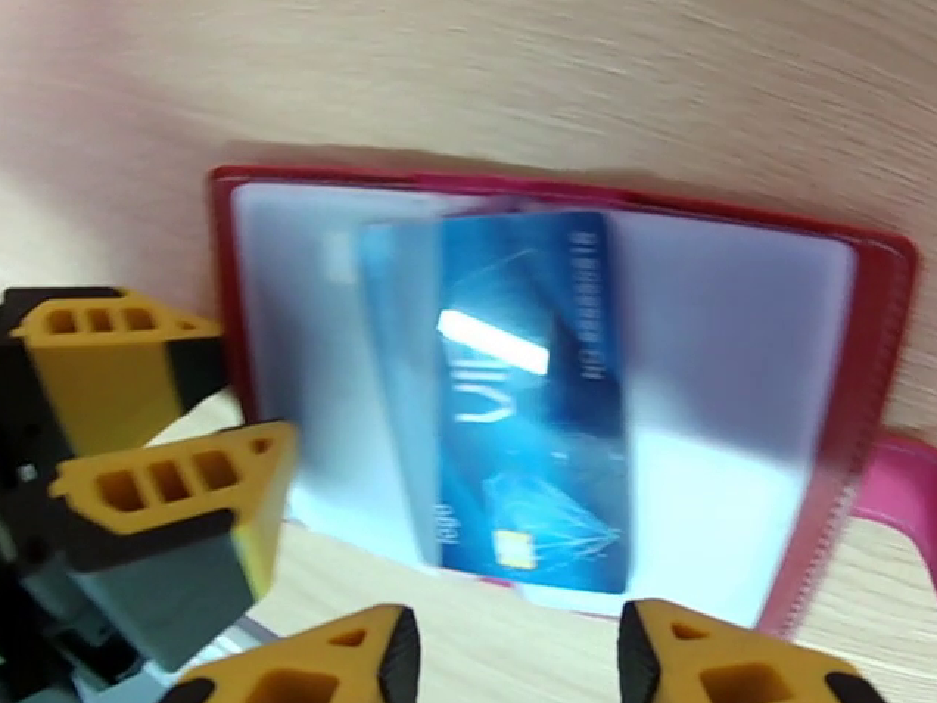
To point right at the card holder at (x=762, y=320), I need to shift 0.043 m right and 0.036 m up.
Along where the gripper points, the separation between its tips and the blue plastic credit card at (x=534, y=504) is 0.042 m.
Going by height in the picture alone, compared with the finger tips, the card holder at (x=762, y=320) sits higher.
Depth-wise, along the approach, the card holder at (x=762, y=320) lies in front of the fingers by 0.037 m.
